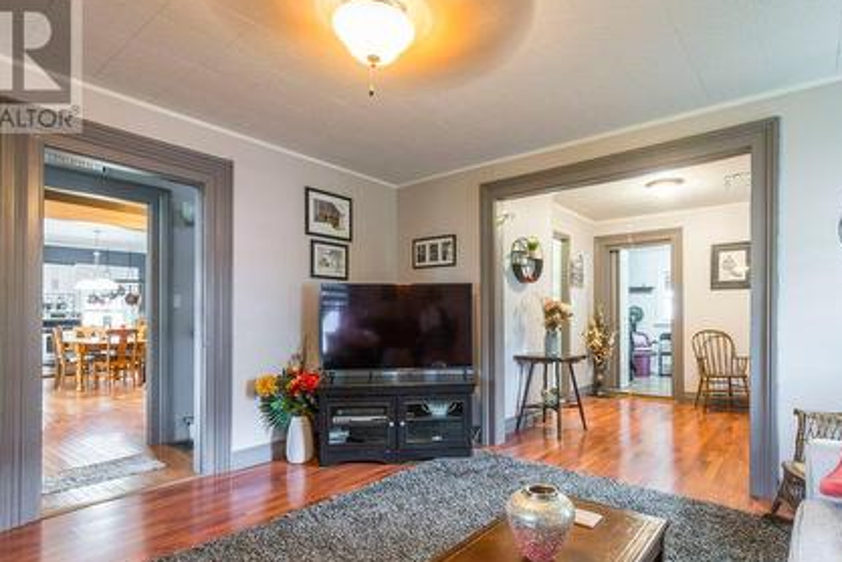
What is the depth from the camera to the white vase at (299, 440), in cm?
336.5
